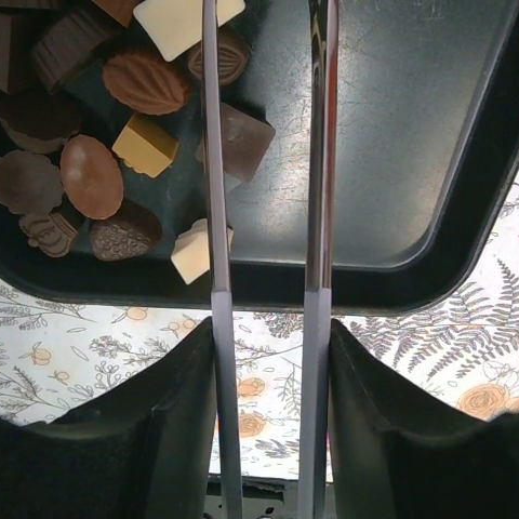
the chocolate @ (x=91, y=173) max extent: 4 centimeters
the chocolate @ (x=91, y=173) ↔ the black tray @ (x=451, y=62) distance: 16 centimeters
